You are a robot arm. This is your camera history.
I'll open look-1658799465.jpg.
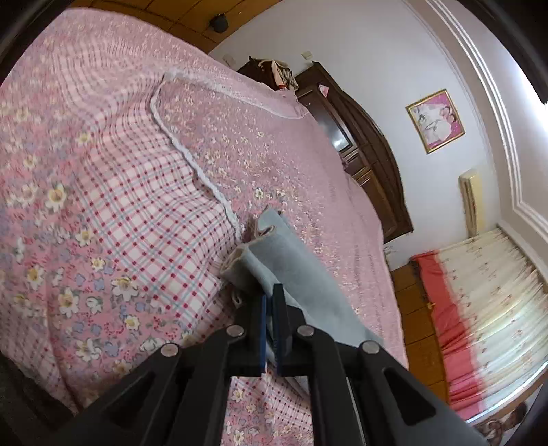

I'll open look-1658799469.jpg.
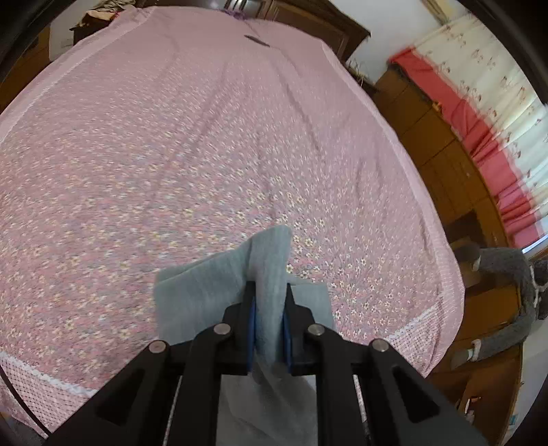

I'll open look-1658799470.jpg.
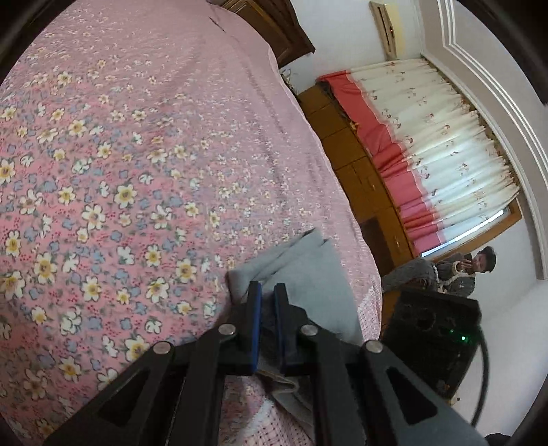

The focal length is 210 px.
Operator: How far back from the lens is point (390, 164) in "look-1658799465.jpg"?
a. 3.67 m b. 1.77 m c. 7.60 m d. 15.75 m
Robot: b
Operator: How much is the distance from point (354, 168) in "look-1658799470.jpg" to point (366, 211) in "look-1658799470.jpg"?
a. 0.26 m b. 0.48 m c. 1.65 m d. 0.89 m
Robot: b
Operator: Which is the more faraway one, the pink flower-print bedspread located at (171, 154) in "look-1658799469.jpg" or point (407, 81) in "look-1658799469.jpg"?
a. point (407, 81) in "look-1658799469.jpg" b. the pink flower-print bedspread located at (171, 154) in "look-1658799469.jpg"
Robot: a
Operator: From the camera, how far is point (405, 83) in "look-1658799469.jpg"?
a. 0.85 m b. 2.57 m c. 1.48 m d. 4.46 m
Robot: c
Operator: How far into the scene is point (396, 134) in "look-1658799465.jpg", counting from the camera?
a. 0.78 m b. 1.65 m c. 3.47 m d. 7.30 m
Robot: b
